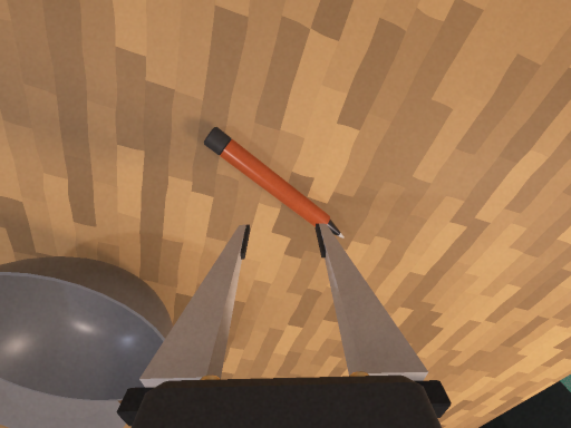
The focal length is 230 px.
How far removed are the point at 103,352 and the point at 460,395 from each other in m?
0.50

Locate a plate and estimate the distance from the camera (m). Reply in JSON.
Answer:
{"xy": [54, 410], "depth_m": 0.357}

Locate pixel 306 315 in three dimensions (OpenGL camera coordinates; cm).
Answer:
(2.3, -11.5, -26.2)

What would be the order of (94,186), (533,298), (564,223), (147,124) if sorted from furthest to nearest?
(533,298) > (564,223) > (94,186) > (147,124)

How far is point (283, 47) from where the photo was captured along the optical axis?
14.0 cm

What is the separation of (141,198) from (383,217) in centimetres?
20.1

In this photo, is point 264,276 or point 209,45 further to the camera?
point 264,276

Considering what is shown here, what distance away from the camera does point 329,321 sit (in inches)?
10.55

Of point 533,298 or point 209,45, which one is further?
point 533,298

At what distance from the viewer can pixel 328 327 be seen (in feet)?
0.90

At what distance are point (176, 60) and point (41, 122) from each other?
0.10m

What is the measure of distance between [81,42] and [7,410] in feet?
1.73

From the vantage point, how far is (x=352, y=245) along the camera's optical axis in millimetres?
215

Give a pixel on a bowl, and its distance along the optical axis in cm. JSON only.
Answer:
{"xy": [77, 328], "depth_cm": 24.8}

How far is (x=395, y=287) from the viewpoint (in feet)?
0.79

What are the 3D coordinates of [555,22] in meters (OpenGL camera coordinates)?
(0.158, 0.112, -0.136)

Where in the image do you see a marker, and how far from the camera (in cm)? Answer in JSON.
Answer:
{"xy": [267, 178], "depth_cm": 16.6}

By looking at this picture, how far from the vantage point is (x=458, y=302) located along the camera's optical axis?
0.26 meters

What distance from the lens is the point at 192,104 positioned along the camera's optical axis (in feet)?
0.51

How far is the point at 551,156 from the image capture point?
0.577 ft
